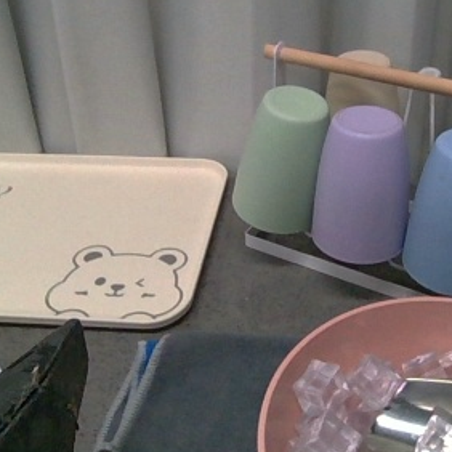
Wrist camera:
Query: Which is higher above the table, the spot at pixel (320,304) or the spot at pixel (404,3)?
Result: the spot at pixel (404,3)
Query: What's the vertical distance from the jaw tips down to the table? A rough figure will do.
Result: 28 cm
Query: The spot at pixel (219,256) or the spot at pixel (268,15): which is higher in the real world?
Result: the spot at pixel (268,15)
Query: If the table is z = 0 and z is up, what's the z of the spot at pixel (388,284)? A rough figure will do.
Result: 2 cm
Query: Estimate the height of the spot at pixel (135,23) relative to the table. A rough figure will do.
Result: 18 cm
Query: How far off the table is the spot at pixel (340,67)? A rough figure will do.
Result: 17 cm
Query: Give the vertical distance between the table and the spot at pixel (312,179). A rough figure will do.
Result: 11 cm
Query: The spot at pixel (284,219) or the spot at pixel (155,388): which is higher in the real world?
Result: the spot at pixel (284,219)
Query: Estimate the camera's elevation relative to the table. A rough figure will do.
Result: 35 cm
